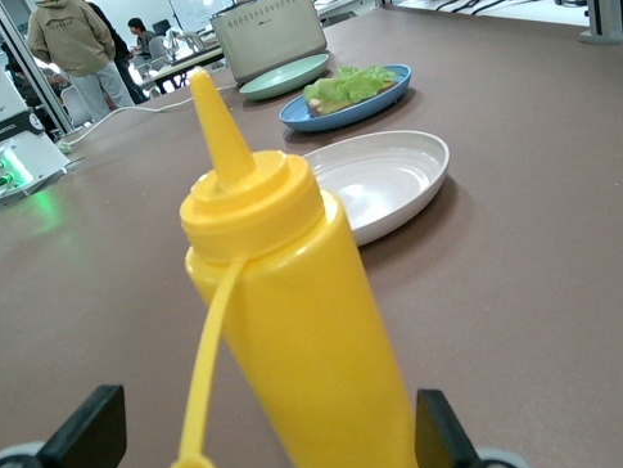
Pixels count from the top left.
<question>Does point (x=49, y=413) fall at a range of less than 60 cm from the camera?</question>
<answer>yes</answer>
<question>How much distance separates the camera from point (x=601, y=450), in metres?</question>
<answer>It's roughly 0.192 m from the lens.</answer>
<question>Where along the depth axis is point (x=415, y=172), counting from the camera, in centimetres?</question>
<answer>I'd say 43.4 cm.</answer>
